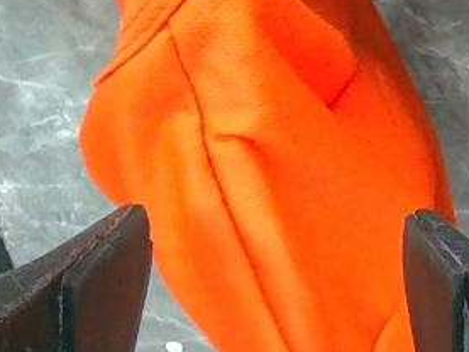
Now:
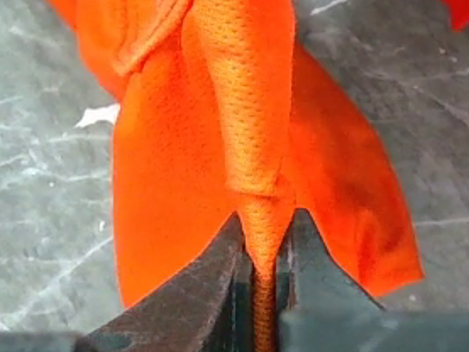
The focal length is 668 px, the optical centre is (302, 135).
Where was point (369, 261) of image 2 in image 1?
hidden
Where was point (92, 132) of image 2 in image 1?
hidden
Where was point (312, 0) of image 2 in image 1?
out of view
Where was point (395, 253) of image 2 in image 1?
hidden
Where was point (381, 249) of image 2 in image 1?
hidden
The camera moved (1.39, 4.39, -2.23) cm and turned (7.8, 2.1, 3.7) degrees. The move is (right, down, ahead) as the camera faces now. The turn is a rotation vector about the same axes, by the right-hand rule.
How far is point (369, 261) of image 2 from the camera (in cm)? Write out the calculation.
In image 1: hidden, so can't triangulate
Depth by eye ≈ 41.4 cm
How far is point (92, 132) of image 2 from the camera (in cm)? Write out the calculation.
In image 1: hidden, so can't triangulate
Depth by eye ≈ 45.8 cm
